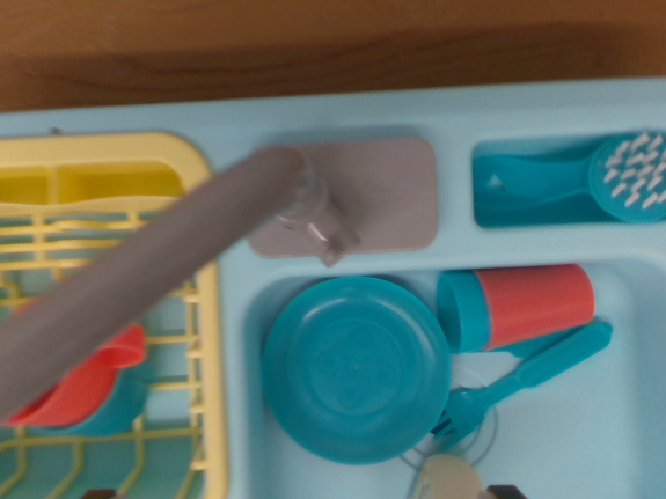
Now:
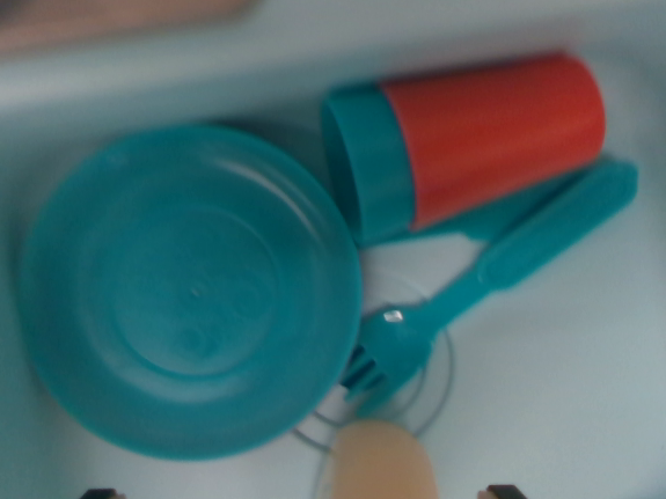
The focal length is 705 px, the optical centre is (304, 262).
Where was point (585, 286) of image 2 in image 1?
[577, 390]
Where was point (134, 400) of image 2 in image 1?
[316, 424]
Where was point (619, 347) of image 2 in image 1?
[594, 428]
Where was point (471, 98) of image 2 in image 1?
[523, 286]
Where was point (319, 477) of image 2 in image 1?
[411, 484]
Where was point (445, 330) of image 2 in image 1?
[494, 406]
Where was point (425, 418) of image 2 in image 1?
[477, 457]
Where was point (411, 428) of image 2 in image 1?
[470, 461]
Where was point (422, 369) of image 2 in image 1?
[478, 427]
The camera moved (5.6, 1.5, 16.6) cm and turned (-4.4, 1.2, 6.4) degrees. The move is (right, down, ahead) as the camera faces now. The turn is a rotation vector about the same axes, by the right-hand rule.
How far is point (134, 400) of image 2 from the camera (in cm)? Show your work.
Match in image 1: (316, 424)
Lens distortion: small
Without the rotation = (316, 424) rotated by (4.4, -1.2, -6.4) degrees = (316, 366)
Disparity in x = 316 - 134 = 182 px
Pixels from centre = 316 - 304 = 12 px
Depth = (focal length * move right - pixels from centre * move ahead) / disparity = (705 * 5.6 - 12 * 16.6) / 182 = (3948 - 199.2) / 182 = 3748.8 / 182 = 20.6 cm
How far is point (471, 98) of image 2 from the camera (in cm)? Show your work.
Match in image 1: (523, 286)
Lens distortion: small
Without the rotation = (523, 286) rotated by (4.4, -1.2, -6.4) degrees = (506, 208)
Disparity in y = 208 - 98 = 110 px
Pixels from centre = 208 - 262 = -54 px
Depth = (focal length * move down - pixels from centre * move ahead) / disparity = (705 * 1.5 - (-54) * 16.6) / 110 = (1057.5 - (-896.4)) / 110 = 1953.9 / 110 = 17.8 cm
